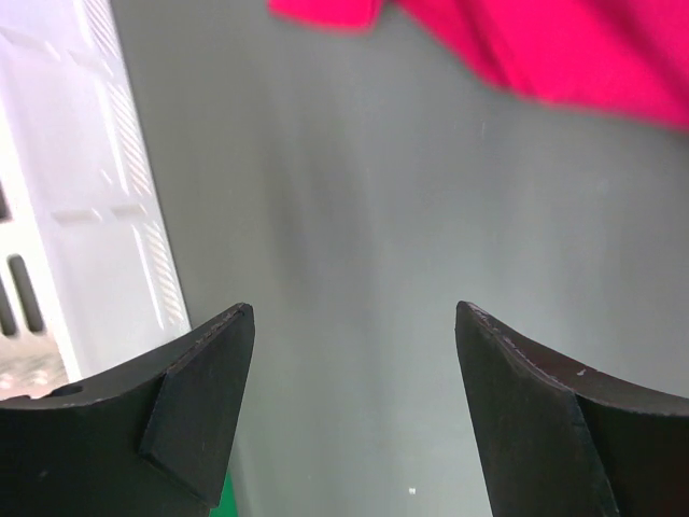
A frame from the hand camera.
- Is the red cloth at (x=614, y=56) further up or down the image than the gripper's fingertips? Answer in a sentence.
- The red cloth at (x=614, y=56) is further up in the image.
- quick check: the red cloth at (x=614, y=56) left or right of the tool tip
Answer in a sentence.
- Relative to the gripper, the red cloth at (x=614, y=56) is on the right.
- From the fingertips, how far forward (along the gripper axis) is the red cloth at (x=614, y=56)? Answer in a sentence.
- In the pointing direction, the distance still to close between the jaws and the red cloth at (x=614, y=56) is 116 millimetres.
